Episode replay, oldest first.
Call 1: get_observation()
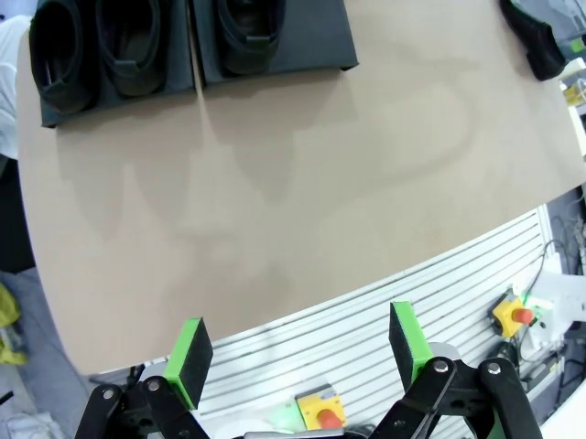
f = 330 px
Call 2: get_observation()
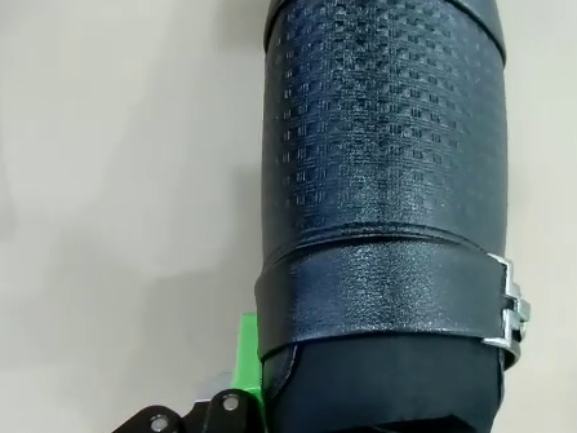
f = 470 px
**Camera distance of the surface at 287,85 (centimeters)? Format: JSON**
{"answer_cm": 12.0}

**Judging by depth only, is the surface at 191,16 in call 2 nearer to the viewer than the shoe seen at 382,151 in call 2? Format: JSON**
{"answer": false}

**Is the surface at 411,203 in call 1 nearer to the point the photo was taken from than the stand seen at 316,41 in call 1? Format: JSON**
{"answer": false}

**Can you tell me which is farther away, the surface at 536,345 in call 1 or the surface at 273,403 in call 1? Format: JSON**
{"answer": "surface at 536,345 in call 1"}

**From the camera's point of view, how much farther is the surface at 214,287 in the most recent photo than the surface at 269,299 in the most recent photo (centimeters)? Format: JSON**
{"answer_cm": 7.7}

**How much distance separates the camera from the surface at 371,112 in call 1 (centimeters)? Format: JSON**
{"answer_cm": 49.6}

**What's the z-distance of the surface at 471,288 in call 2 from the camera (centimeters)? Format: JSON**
{"answer_cm": 10.1}

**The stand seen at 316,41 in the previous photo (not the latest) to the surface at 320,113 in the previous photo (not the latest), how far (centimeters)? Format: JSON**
{"answer_cm": 11.0}

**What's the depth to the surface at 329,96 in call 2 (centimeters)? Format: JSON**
{"answer_cm": 11.6}

